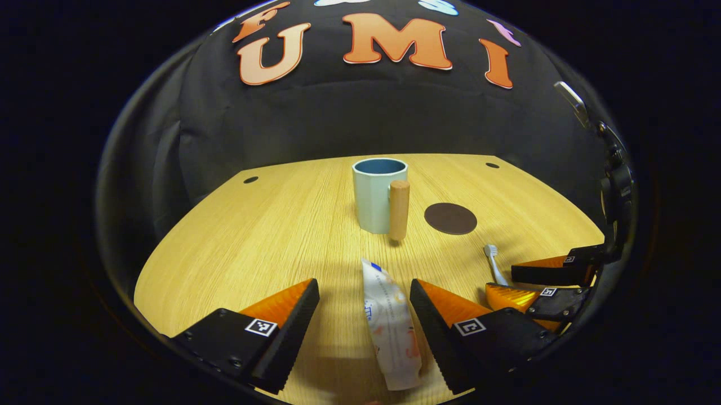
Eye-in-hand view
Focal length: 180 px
Measured from the camera, the cup at x=376, y=193 is 24.8 cm away.
In this image, the depth of the desk at x=253, y=225 is roughly 33.1 cm.
Along the optical axis, the spot at x=294, y=90 is offset behind the round dark coaster at x=450, y=218 by 17.3 cm.
In camera coordinates, the spot at x=467, y=251 has a depth of 23.4 cm.
